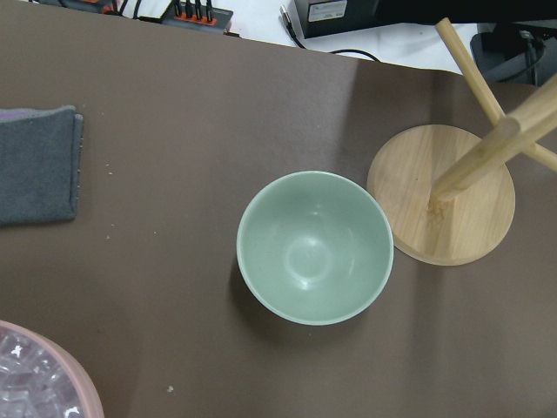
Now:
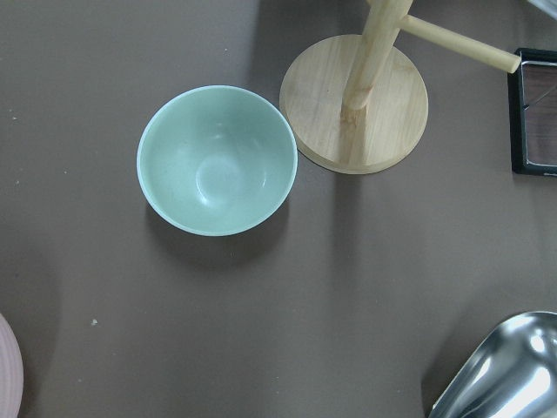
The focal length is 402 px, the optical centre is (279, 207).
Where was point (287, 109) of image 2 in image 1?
[376, 193]
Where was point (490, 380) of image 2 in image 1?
out of view
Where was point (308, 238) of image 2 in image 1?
[388, 326]
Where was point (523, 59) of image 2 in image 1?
out of view
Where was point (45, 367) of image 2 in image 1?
out of view
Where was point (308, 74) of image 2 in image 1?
[398, 160]
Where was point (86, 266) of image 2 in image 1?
[168, 330]
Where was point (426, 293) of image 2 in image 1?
[504, 398]
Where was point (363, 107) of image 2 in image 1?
[452, 199]
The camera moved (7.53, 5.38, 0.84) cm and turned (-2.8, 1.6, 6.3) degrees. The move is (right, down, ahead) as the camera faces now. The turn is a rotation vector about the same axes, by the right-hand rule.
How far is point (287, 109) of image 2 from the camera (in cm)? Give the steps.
In image 1: (376, 193)
Lens distortion: small
With the camera's turn undone = (376, 193) rotated by (2.8, -1.6, -6.3) degrees = (361, 164)
Disparity in x = 361 - 287 = 74 px
Pixels from centre = 361 - 279 = 82 px
Depth = (focal length · move right - pixels from centre · move ahead) / disparity = (402 · 7.53 - 82 · 0.84) / 74 = (3027.06 - 68.88) / 74 = 2958.18 / 74 = 40.0 cm
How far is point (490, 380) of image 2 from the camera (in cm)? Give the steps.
In image 1: out of view, so can't triangulate
Depth ≈ 33.1 cm
